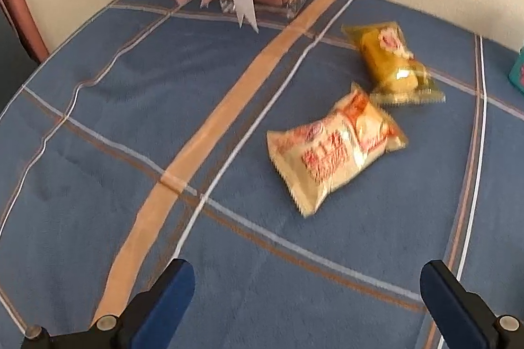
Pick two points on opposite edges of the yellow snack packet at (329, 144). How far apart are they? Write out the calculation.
Actual size ≈ 9.1 cm
Opposite edges: (283, 178), (379, 108)
Size in the image = √((379 - 283)² + (178 - 108)²) = 119 px
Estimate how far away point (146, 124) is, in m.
0.244
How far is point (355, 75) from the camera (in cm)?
27.8
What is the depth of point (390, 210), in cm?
21.2
